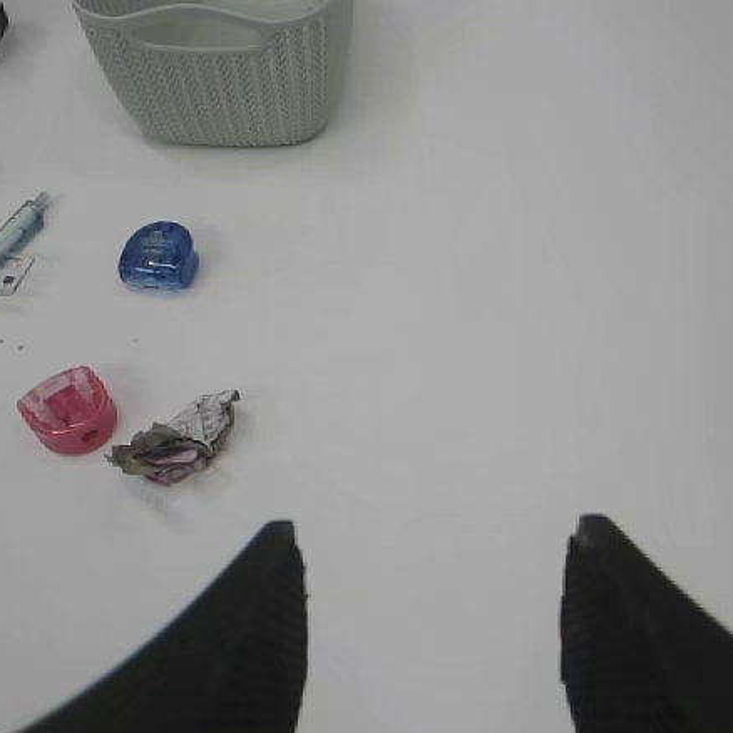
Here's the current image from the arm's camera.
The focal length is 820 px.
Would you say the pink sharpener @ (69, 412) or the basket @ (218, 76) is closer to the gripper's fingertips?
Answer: the pink sharpener
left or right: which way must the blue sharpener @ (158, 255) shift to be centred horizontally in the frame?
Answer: right
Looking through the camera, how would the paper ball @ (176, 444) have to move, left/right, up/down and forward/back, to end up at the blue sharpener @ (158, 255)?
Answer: left by 1.3 inches; up by 3.7 inches; forward by 3.0 inches
